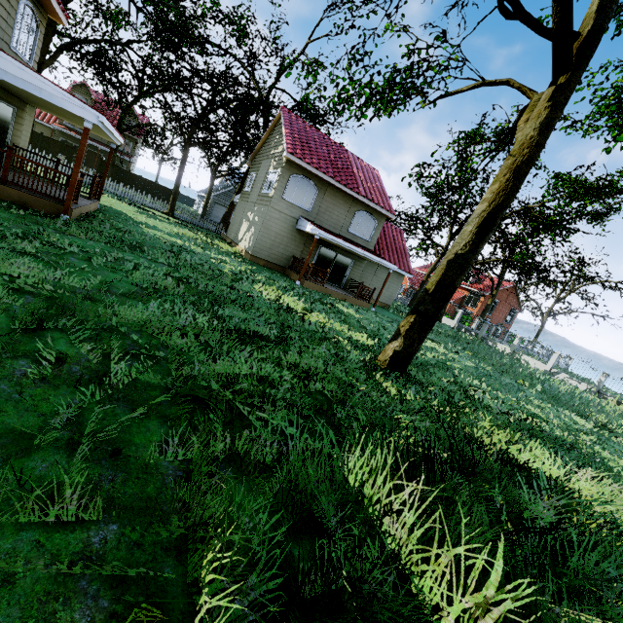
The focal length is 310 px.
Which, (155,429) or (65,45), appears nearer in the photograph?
(155,429)

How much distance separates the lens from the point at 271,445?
335 cm

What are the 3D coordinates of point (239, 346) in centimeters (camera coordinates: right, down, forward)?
(-125, 60, 542)

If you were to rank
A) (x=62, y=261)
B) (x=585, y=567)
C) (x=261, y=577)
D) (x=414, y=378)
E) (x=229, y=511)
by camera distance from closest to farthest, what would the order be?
(x=261, y=577) → (x=229, y=511) → (x=585, y=567) → (x=62, y=261) → (x=414, y=378)

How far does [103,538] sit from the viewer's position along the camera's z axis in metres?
1.89

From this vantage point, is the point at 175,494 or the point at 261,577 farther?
the point at 175,494

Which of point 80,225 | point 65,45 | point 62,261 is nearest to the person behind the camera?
point 62,261

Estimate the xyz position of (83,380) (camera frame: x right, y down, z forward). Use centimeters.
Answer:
(-229, 69, 312)

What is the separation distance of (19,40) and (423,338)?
52.2 ft

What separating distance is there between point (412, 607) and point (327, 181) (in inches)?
759

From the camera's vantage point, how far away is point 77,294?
4.64 metres

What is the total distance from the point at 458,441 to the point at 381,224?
18.2m

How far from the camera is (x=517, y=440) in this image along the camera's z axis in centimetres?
647

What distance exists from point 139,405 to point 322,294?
45.8ft

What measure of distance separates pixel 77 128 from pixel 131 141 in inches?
225

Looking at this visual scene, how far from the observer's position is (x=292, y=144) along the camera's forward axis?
1750cm

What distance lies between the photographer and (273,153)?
1995 cm

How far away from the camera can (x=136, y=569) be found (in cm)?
164

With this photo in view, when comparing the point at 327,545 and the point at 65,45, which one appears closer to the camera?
the point at 327,545

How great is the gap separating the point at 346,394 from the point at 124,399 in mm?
3374

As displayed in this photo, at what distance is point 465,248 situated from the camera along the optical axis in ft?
24.3

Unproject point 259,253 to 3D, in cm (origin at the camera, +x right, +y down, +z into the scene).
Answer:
(-313, -348, 1872)

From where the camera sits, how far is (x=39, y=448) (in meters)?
2.26
